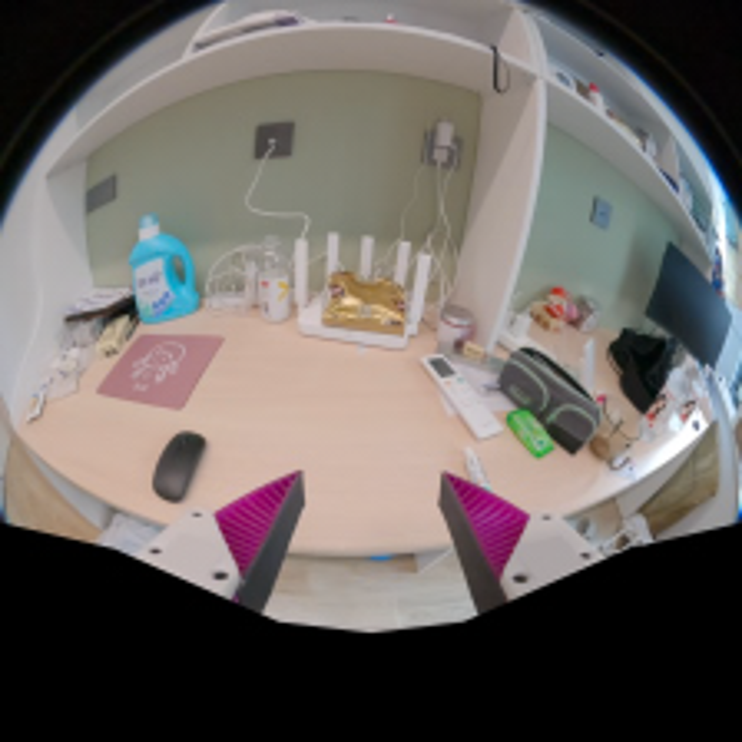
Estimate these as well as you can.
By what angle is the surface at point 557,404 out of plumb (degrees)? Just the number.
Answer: 11
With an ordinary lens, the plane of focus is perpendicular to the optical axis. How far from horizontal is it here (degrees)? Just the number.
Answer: 51
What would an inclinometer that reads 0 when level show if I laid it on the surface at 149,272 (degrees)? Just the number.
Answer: 86
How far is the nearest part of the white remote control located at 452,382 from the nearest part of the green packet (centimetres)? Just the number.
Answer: 2.4
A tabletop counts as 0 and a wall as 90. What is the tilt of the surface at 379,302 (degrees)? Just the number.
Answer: 65
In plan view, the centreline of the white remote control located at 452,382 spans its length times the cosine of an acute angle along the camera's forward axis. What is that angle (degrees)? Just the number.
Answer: 24
